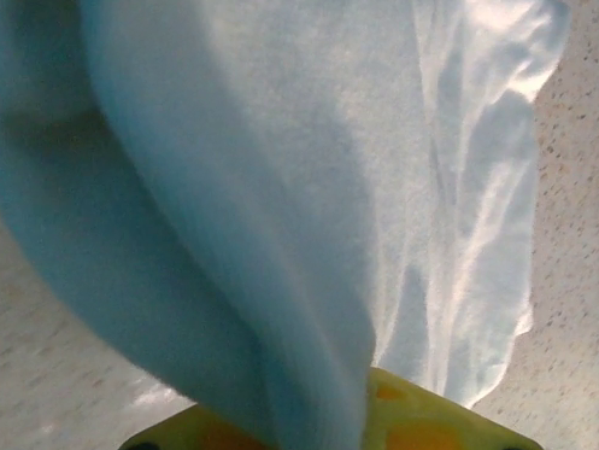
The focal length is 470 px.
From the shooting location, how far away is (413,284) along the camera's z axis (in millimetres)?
224

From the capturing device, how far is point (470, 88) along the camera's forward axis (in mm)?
223

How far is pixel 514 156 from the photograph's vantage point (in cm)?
24.3

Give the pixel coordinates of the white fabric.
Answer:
(299,176)

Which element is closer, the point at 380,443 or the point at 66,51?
the point at 380,443

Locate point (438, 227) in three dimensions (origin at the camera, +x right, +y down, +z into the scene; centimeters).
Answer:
(6.9, 0.1, 23.1)

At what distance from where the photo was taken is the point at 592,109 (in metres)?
0.261

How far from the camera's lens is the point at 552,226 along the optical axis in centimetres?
27.3

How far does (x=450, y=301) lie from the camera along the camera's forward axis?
0.245 m

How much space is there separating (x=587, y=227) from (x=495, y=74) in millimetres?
126

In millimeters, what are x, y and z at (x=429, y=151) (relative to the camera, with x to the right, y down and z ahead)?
(62, -35, 220)

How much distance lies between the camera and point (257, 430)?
0.231 feet

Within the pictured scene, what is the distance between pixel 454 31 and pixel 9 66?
0.181m

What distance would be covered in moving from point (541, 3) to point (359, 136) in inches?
4.65

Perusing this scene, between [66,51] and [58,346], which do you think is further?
[58,346]

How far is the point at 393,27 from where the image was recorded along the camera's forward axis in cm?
20.2

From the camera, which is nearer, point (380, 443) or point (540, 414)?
point (380, 443)

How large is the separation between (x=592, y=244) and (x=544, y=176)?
66 millimetres
